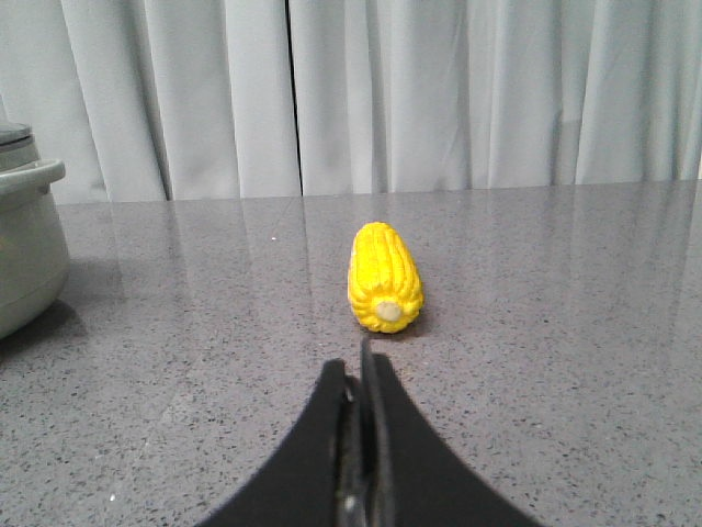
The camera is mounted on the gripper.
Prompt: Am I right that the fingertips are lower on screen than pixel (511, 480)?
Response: No.

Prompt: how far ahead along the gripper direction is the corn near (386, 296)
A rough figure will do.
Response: 23 cm.

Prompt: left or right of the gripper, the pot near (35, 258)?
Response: Left.

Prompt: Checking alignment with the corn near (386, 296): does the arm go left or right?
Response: Right.

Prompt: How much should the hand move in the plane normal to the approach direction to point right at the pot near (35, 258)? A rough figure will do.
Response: Left by 23 cm; down by 7 cm.

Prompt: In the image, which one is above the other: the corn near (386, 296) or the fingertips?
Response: The corn near (386, 296).

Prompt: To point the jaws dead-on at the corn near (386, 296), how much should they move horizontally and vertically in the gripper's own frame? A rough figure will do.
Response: Right by 2 cm; down by 8 cm.

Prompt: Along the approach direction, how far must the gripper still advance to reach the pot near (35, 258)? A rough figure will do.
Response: 26 cm.

